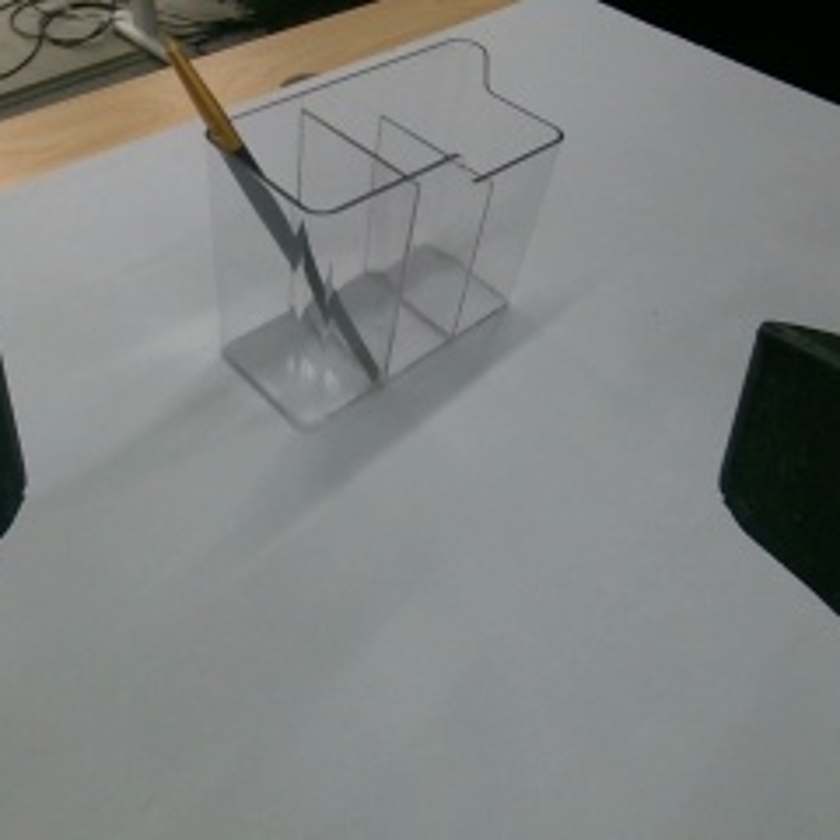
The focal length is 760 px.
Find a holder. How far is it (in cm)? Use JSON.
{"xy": [383, 239], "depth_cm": 24.8}
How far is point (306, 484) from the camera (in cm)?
28.1
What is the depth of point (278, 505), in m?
0.275
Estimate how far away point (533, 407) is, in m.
0.313
